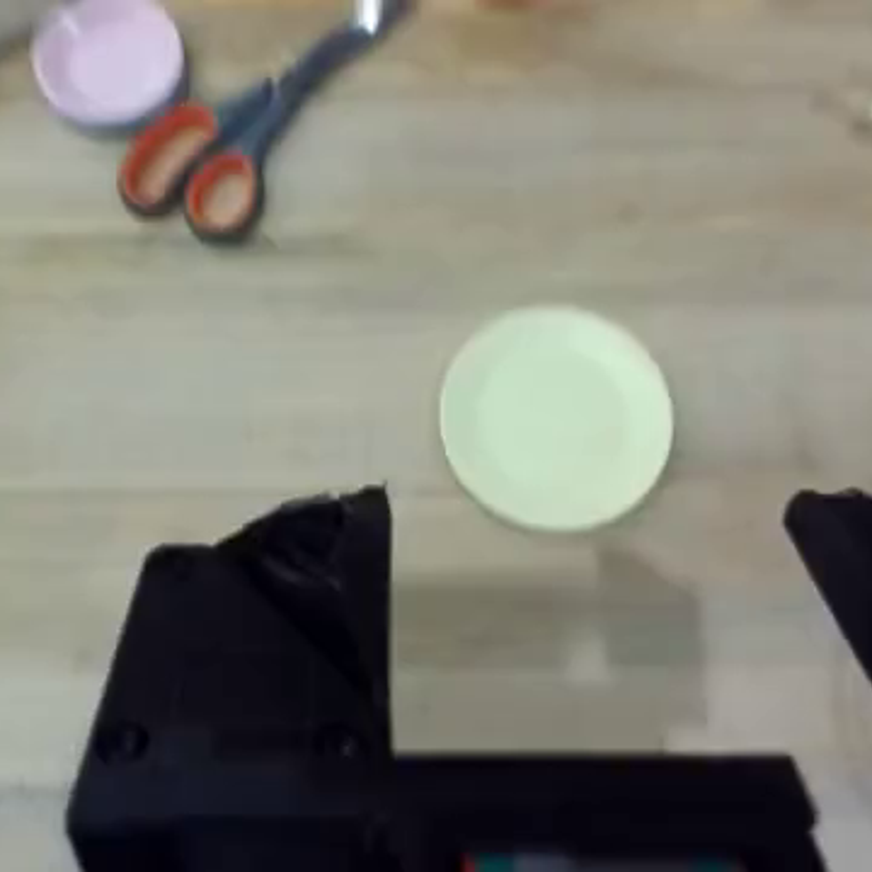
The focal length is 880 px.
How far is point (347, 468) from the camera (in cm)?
43.8
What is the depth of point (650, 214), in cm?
47.1
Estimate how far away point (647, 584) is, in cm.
42.5
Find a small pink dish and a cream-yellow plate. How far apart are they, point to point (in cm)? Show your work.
Small pink dish: pixel (110, 61), depth ≈ 48.2 cm
Cream-yellow plate: pixel (560, 420), depth ≈ 44.2 cm
Difference in the image plane ≈ 30.9 cm
Depth difference = 48.2 - 44.2 = 4.0 cm
Straight-line distance = sqrt(difference in the image plane^2 + depth difference^2) = sqrt(30.9^2 + 4.0^2) = 31.2 cm
